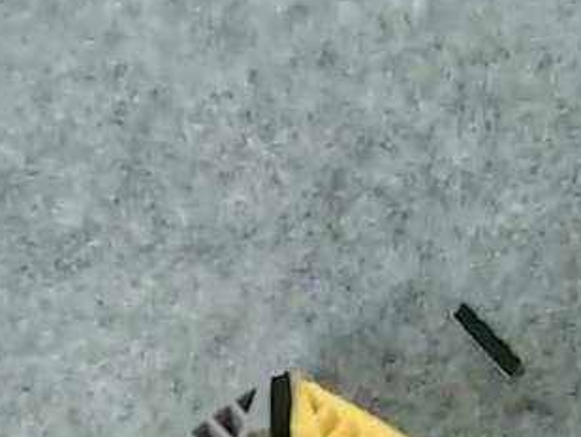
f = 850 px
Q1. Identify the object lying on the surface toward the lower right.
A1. It is a small, dark, narrow strip of some material.

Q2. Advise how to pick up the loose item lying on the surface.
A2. Pinch it gently across its narrow width.

Q3. For this image, determine the depth of the surface at (410, 136). Roughly is fine. Tell me briefly.
A3. About 14 centimetres from the camera.

Q4. what depth is the surface at (138, 162) at
Roughly is fine. Tell me briefly.
A4. 14 centimetres or so.

Q5. What's the depth to the small black scrap at (487, 339)? Roughly is fine. Answer in a sentence.
A5. I'd say 13 centimetres.

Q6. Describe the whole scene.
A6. A speckled grey surface fills most of the view, with a soft shadow toward the lower right. A small, dark, narrow strip lies on it at a slant. Part of a yellow, black and grey object, probably the gripper, pokes in at the bottom edge.

